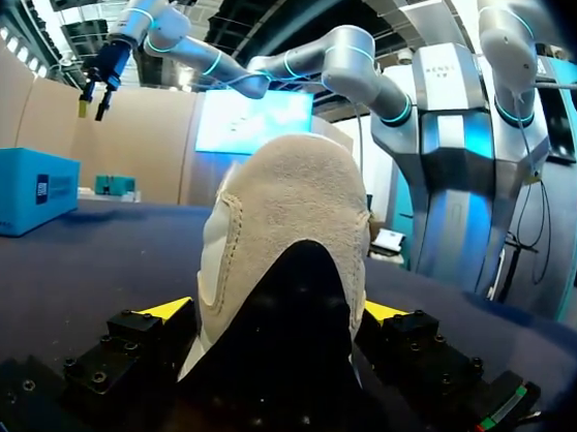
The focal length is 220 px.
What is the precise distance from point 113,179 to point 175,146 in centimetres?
79.3

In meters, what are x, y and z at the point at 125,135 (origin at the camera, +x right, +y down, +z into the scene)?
(-1.708, -0.867, 1.732)

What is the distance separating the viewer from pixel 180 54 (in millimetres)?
450

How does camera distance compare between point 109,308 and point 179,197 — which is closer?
point 109,308

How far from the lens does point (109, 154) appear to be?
167.9cm

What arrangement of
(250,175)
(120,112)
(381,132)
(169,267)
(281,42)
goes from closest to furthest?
(250,175) < (169,267) < (381,132) < (120,112) < (281,42)

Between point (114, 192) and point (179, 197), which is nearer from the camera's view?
point (114, 192)

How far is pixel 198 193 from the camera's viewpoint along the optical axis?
7.077ft

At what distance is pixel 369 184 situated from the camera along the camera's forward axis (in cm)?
309.8

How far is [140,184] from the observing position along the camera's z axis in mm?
1885

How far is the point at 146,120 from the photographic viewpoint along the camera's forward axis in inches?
71.06

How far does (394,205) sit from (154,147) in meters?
2.718

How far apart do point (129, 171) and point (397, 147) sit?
2.347 meters

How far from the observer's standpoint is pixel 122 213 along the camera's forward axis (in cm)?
49.2

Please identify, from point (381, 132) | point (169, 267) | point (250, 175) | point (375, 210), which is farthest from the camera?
point (375, 210)

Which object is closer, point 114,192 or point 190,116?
point 114,192

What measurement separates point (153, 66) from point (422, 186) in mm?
5238

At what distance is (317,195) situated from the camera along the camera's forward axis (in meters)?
0.064

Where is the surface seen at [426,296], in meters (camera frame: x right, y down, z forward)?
(0.188, 0.106, 0.238)

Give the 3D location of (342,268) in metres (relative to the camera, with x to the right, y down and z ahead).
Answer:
(0.016, 0.015, 0.061)

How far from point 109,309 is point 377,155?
10.991 ft

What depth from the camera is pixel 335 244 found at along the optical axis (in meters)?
0.061

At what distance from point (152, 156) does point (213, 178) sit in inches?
28.32
